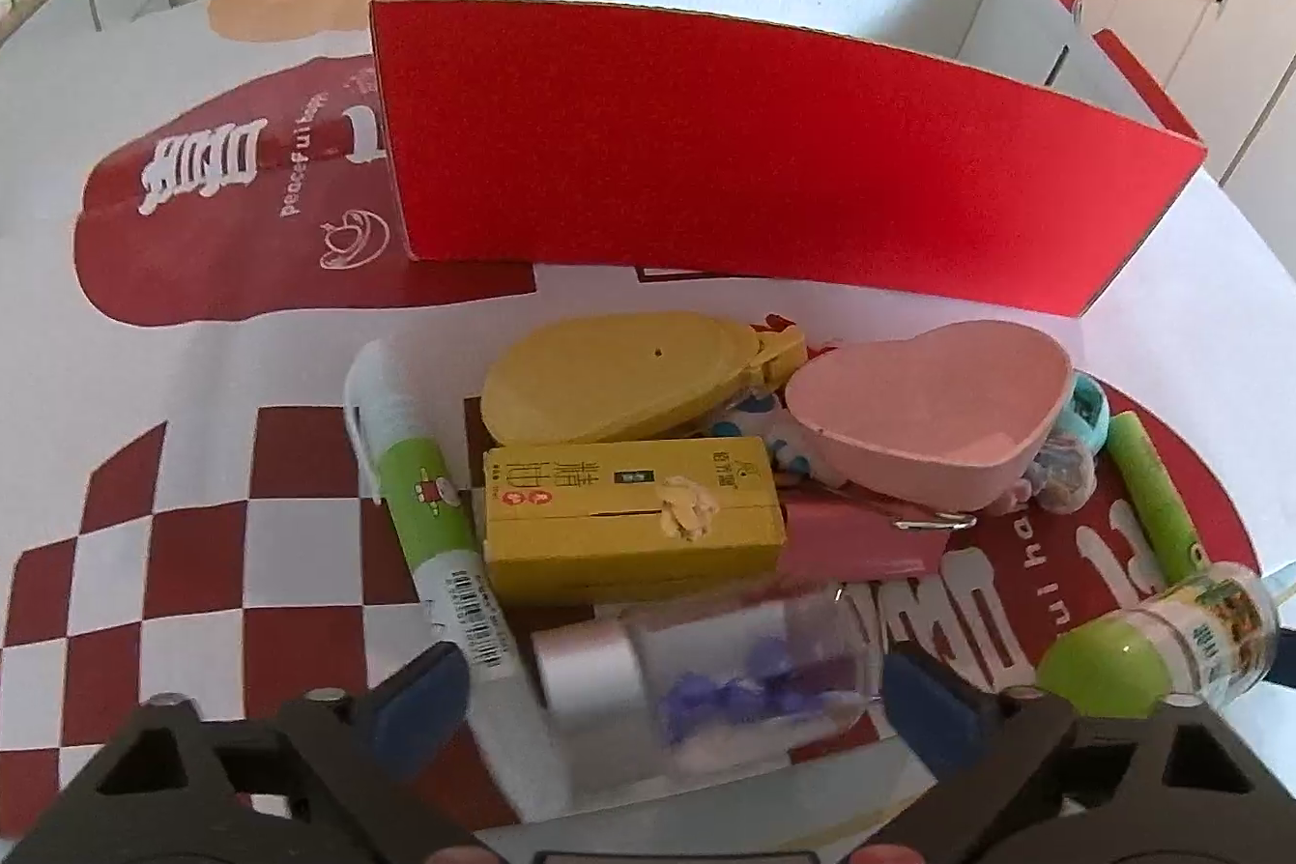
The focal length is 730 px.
Ignoring horizontal offset, is the yellow carton at x=630, y=511 down or up from the big red cardboard box at x=780, y=155 in the frame? Down.
Hey, the place where the pink heart bowl at x=934, y=414 is: how would the green-and-white tube at x=421, y=501 have to move to get there, in the camera's left/right, up/down and forward/back? A rough figure will do. Right: 124 mm, then up: 21 mm, then back: 5 mm.
To reach the green-and-white tube at x=421, y=501, which way would the yellow carton at x=630, y=511 need to slide across the image, right or left? Left.
What horizontal direction, left or right, takes the yellow oval case at x=615, y=375 to the pink heart bowl at x=934, y=414 in this picture? Right.
Is the width of the yellow carton at x=630, y=511 under 20 mm? No.
Going by the photo, to move the big red cardboard box at x=780, y=155 to where the green-and-white tube at x=421, y=501 is, would you go right or left? Left.
